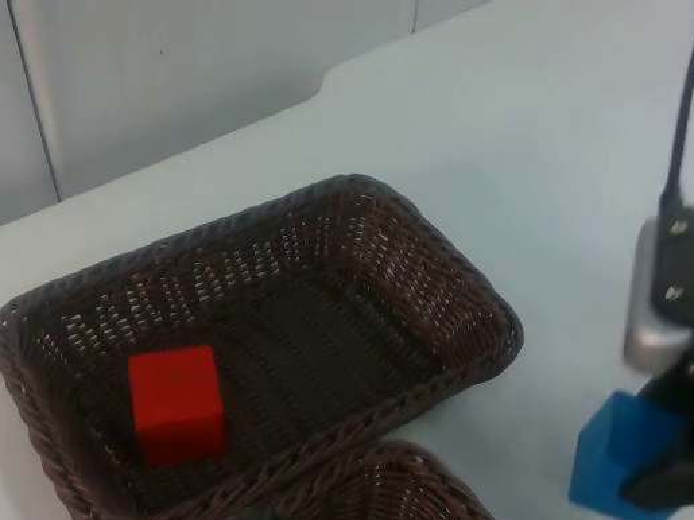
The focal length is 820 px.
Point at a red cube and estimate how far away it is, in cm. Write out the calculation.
Location: (179, 420)
Opposite edges: (168, 350), (185, 462)
Size in pixels = sqrt((185 - 168)^2 + (462 - 350)^2) = 113 px
Physical size ≈ 6.8 cm
Distance from the camera = focal length * physical size / size in pixels = 820 * 6.8 / 113 = 49.3 cm
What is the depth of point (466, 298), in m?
0.540
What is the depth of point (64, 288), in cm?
51.7
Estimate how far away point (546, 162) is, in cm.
72.3
